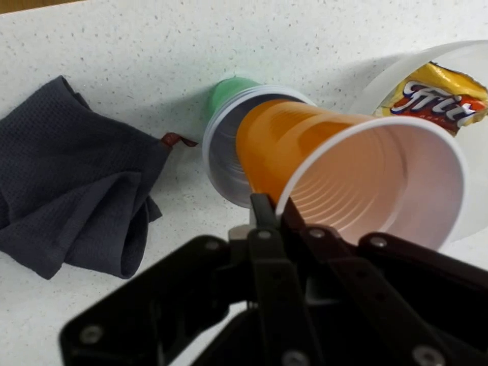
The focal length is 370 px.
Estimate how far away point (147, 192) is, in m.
0.391
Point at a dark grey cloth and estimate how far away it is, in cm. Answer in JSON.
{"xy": [74, 164], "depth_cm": 37.3}
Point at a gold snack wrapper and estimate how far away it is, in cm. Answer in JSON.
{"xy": [437, 95], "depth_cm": 33.5}
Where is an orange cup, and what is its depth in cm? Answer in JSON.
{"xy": [368, 171], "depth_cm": 21.1}
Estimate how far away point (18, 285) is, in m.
0.453
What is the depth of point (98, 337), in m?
0.085
